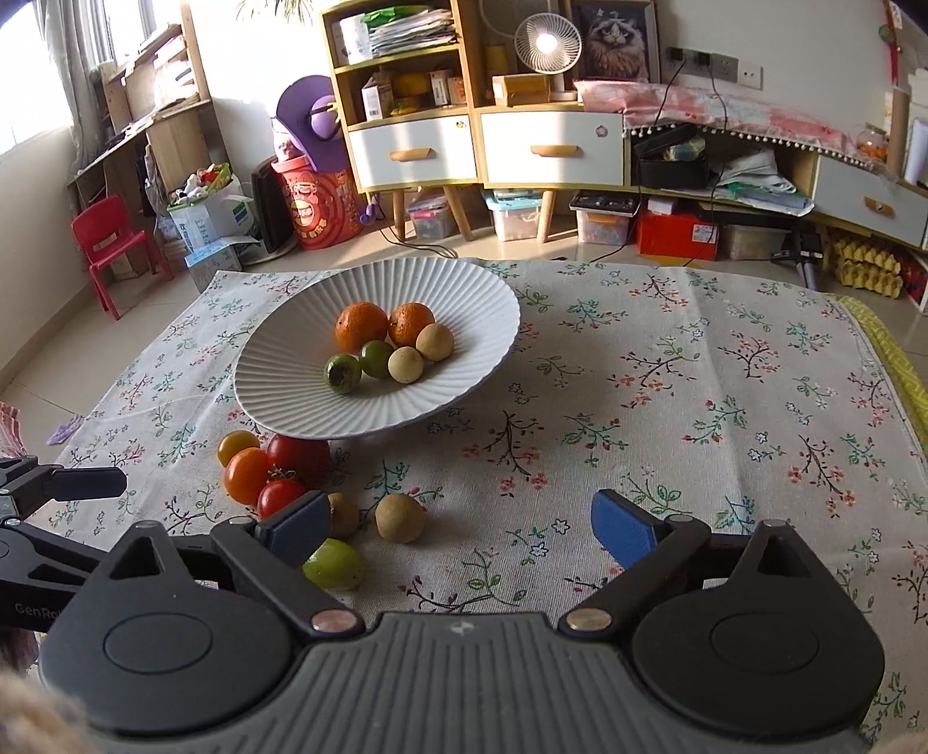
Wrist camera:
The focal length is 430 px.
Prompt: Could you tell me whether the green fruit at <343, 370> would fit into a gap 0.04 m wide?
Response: Yes.

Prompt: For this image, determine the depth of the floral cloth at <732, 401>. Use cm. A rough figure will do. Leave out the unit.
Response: 25

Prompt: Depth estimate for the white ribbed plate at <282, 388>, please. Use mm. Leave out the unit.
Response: 288

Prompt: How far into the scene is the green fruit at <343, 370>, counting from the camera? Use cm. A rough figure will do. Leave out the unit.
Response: 28

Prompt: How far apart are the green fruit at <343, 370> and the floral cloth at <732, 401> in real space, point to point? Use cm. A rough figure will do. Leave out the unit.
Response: 26

